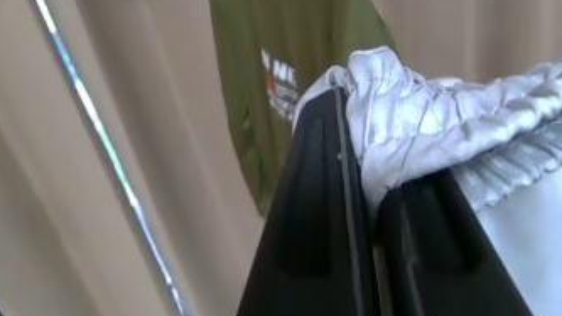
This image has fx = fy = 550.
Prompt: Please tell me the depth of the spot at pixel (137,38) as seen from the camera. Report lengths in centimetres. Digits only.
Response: 67.2

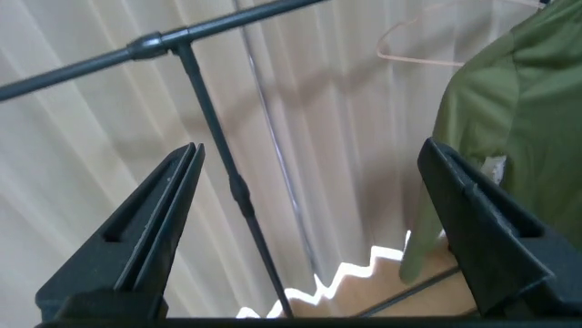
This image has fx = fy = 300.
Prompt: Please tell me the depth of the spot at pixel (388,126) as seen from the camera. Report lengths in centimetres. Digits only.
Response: 87.6

